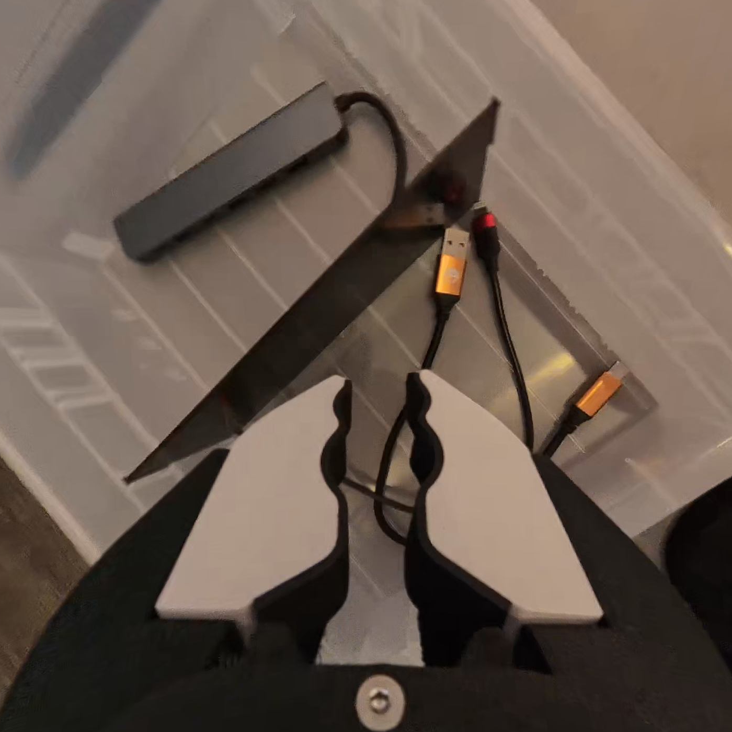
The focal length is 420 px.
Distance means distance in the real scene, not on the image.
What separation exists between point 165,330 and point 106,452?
93 mm

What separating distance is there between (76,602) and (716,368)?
17.4 centimetres

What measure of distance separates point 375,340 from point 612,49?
163 millimetres

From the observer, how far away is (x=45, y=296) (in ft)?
0.732

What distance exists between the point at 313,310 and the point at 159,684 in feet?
0.443

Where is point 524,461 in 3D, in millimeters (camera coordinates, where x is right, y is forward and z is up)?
(35, 89, -21)

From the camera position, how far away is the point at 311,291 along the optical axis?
0.507ft

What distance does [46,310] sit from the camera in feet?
0.716

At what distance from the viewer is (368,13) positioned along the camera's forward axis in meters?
0.175

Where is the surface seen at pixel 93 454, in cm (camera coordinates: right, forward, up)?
(-11.4, 18.0, -3.9)

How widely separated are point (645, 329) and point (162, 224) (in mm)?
237

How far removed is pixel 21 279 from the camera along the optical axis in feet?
0.723

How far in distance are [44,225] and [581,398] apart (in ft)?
0.927

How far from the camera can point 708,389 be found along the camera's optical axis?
5.58 inches

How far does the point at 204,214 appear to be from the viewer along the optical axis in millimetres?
233

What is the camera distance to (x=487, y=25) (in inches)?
4.69

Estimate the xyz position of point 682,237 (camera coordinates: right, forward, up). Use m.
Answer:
(0.081, 0.108, 0.032)

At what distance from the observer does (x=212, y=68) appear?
24.1 centimetres
